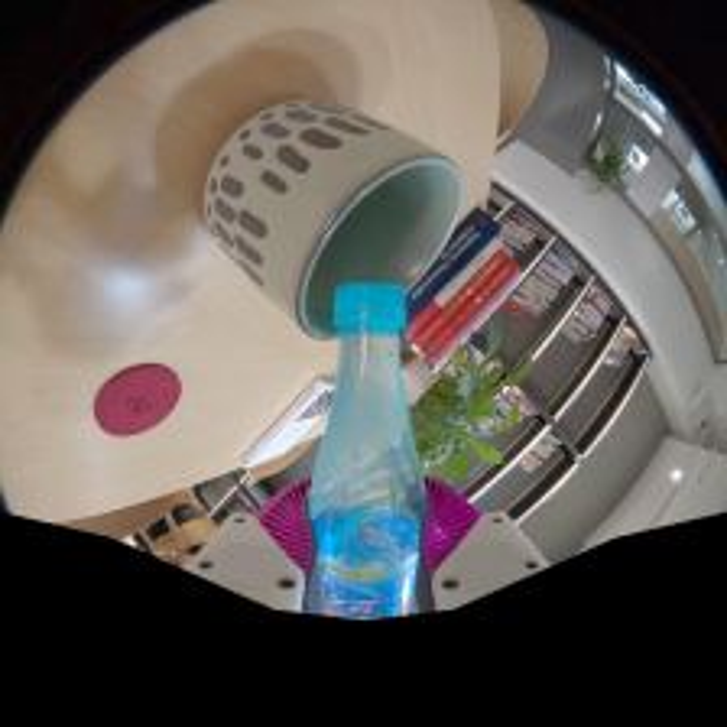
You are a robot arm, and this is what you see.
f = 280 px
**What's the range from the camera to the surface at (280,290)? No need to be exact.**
~90 mm

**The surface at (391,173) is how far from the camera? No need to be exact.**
~71 mm

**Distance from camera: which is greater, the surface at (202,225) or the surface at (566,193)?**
the surface at (566,193)

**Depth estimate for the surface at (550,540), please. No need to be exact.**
~1716 mm

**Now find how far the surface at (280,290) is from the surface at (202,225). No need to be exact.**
~84 mm

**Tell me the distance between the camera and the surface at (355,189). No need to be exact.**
~69 mm

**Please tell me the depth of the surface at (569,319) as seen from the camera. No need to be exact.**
~1636 mm

